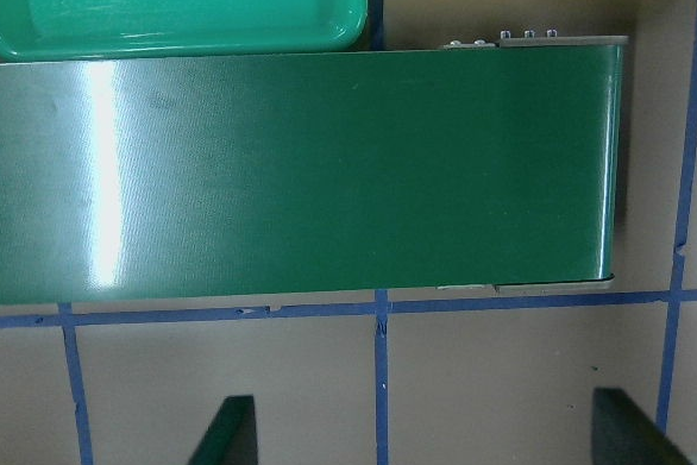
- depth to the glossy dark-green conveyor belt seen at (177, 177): 340 millimetres.
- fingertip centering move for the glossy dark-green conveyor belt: 136 millimetres to the left, 54 millimetres up.
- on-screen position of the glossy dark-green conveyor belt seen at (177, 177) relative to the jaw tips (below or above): Above.
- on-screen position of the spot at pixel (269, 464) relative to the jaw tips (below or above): Below.
